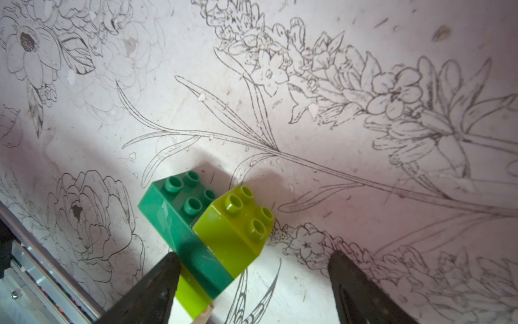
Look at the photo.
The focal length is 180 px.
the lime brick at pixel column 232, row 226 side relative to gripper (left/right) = Left
